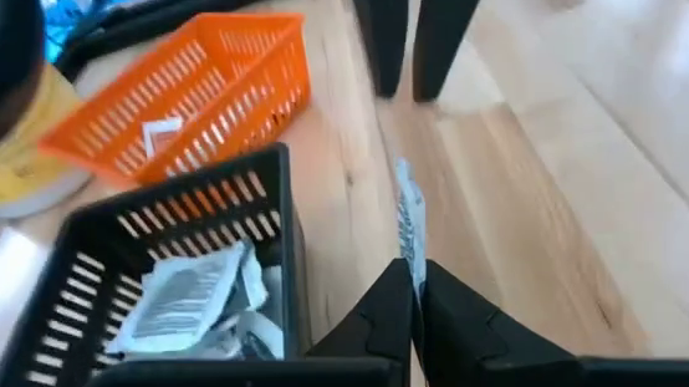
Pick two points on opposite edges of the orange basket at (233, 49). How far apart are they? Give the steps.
Physical size ≈ 14.8 cm
Opposite edges: (108, 179), (301, 24)
Apparent size = √((301 - 108)² + (179 - 24)²) = 248 px
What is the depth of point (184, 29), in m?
0.308
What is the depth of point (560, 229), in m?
0.184
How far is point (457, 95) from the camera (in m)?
0.264
